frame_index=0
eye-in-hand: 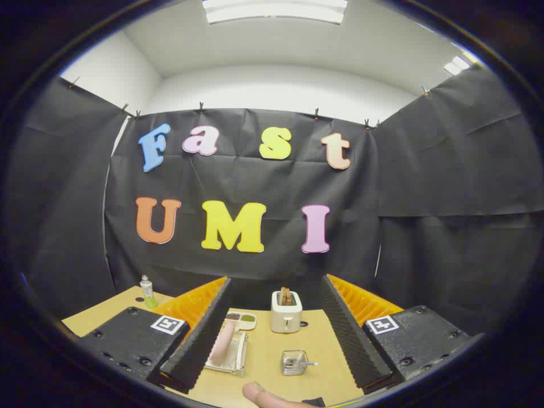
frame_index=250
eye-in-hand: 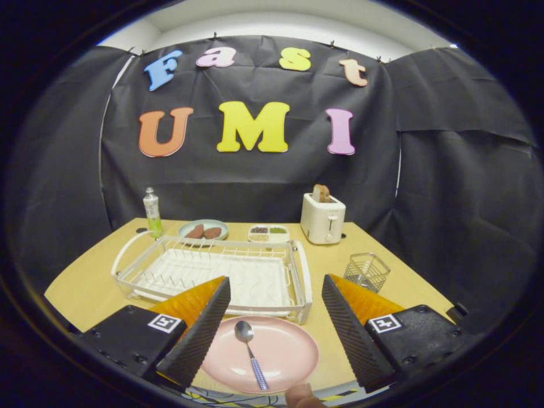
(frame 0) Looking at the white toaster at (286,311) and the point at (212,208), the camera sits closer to the white toaster at (286,311).
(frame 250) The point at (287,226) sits 811 millimetres from the camera.
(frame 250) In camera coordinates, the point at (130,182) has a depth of 755 millimetres.
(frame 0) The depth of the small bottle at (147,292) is 603 millimetres.
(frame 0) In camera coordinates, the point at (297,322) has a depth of 592 millimetres.
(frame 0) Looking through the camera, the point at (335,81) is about 1126 millimetres away.
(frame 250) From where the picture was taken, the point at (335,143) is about 851 millimetres away.
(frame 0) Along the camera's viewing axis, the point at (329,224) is 982 millimetres out.
